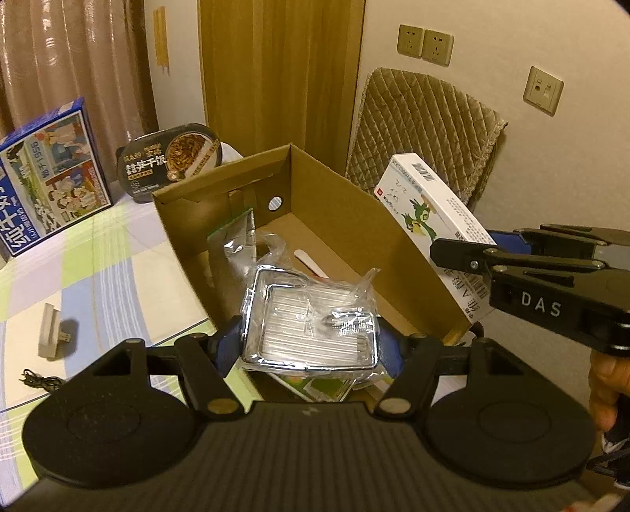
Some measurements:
how far behind the surface at column 423, row 239, depth-wise, is the surface at column 393, row 64? I need it in m. Use a full sentence.
=> With the surface at column 423, row 239 set to zero depth, the surface at column 393, row 64 sits at 0.49 meters.
how far behind the surface at column 106, row 203, depth-wise, is the surface at column 225, row 123? I need it in m. Use a full sentence.
=> With the surface at column 106, row 203 set to zero depth, the surface at column 225, row 123 sits at 0.18 meters.
how far behind the surface at column 322, row 166, depth-wise, is the surface at column 163, row 113? I need it in m. Use a full sentence.
=> With the surface at column 322, row 166 set to zero depth, the surface at column 163, row 113 sits at 0.67 meters.
Roughly how far is the surface at column 322, row 166 from the surface at column 106, row 203 in the actual scene? I need it in m. Use a full sentence.
=> The real-world distance between the surface at column 322, row 166 and the surface at column 106, row 203 is approximately 0.43 meters.
How far is the surface at column 393, row 64 from the surface at column 163, row 113? I need it in m. Use a full sentence.
=> The distance of the surface at column 393, row 64 from the surface at column 163, row 113 is about 0.92 meters.
